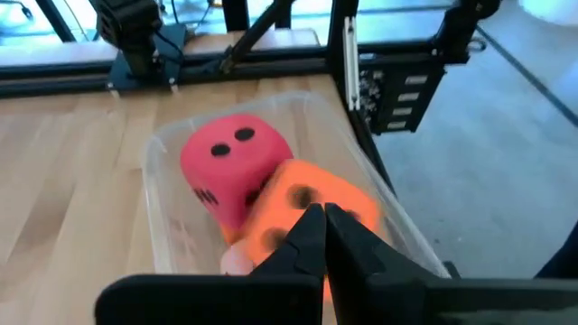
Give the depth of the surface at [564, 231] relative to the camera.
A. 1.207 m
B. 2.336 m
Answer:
A
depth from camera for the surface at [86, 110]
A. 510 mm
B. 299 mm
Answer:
A
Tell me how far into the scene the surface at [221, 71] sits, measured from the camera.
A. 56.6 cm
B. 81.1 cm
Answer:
A
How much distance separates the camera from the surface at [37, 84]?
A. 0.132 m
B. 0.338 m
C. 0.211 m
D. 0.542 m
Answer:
D
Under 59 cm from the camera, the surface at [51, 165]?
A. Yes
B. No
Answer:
A
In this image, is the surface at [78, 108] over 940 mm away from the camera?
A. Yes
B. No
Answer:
B
